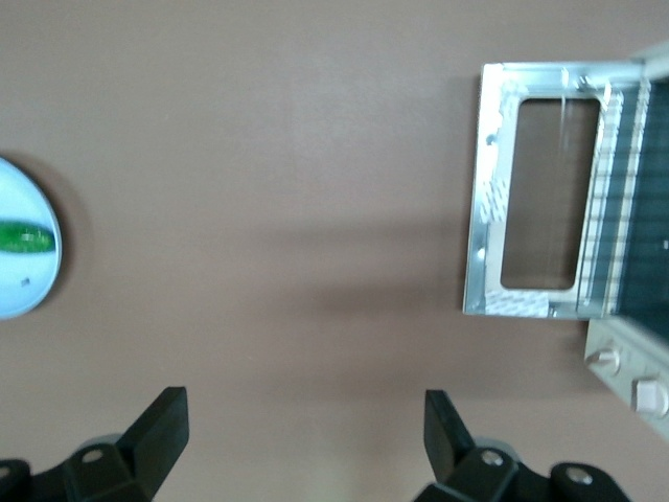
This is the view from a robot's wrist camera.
spatial distance the oven door at (489, 208) to the light blue plate at (25, 297): 24.9 in.
the oven door at (489, 208) compared to the light blue plate at (25, 297), nearer: The oven door.
the spot at pixel (203, 430) distance from lens: 23.8 in.
